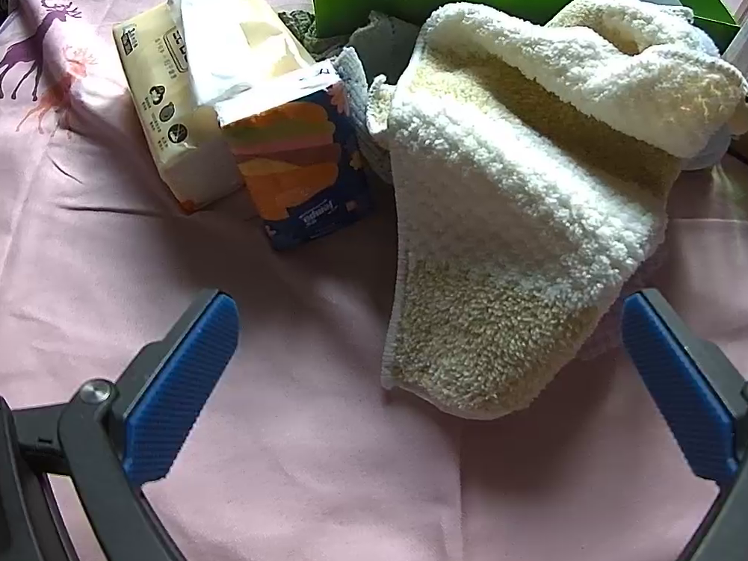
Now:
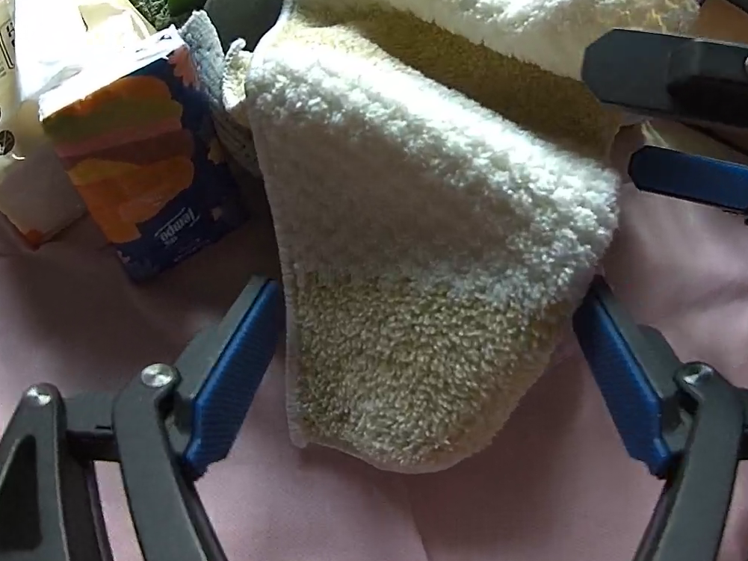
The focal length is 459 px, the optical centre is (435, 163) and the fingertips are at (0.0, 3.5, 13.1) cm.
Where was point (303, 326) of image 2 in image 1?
[408, 298]
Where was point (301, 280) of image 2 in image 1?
[412, 265]
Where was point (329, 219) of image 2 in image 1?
[439, 225]
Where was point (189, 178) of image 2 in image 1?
[333, 178]
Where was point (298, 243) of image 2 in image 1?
[414, 238]
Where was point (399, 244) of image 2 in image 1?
[487, 249]
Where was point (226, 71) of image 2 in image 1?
[370, 100]
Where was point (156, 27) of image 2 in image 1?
[307, 48]
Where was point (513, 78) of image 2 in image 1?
[595, 128]
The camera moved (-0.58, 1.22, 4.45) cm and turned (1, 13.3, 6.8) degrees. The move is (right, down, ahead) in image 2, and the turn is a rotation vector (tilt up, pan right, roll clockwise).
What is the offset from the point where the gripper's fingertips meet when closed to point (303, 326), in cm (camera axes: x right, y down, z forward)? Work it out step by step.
Match in image 1: (408, 298)
Lens distortion: too large to triangulate
Depth by eye ≈ 11.8 cm
Right of the camera ≈ -3.7 cm
Down from the camera ≈ 4.5 cm
From the fingertips = (right, down, depth) - fingertips = (-3.7, 4.5, 11.8) - (0.0, 3.5, 13.1) = (-3.7, 1.0, -1.3) cm
If I closed now, would that point be between the fingertips? maybe
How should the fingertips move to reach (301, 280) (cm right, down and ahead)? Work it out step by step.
Match in image 1: (412, 265)
Lens distortion: too large to triangulate
Depth by eye ≈ 11.9 cm
Right of the camera ≈ -3.7 cm
Down from the camera ≈ 3.2 cm
From the fingertips = (right, down, depth) - fingertips = (-3.7, 3.2, 11.9) - (0.0, 3.5, 13.1) = (-3.7, -0.3, -1.2) cm
If I closed now, would that point be between the fingertips? maybe
